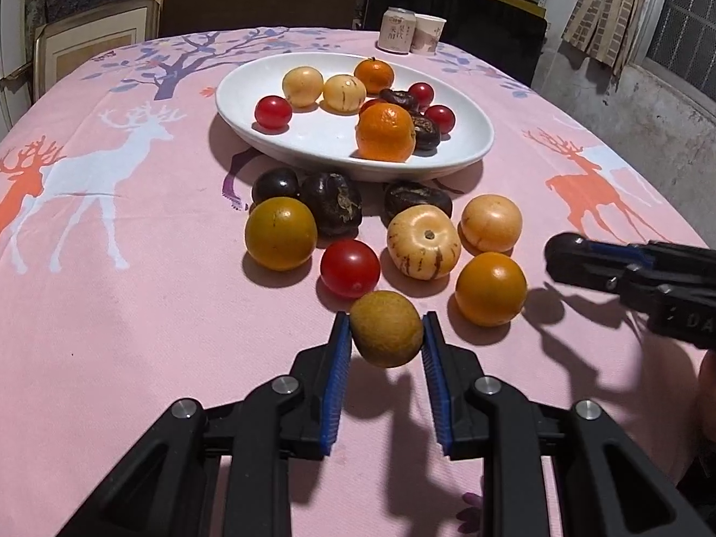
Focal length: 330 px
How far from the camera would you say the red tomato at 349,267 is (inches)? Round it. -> Maybe 6 inches.
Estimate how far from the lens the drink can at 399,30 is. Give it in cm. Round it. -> Around 54 centimeters.
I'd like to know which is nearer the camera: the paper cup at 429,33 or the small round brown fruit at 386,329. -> The small round brown fruit is in front.
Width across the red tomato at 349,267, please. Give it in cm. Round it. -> Around 3 centimeters across.
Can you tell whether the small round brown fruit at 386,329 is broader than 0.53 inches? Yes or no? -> yes
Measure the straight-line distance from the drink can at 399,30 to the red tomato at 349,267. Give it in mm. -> It's about 567 millimeters.
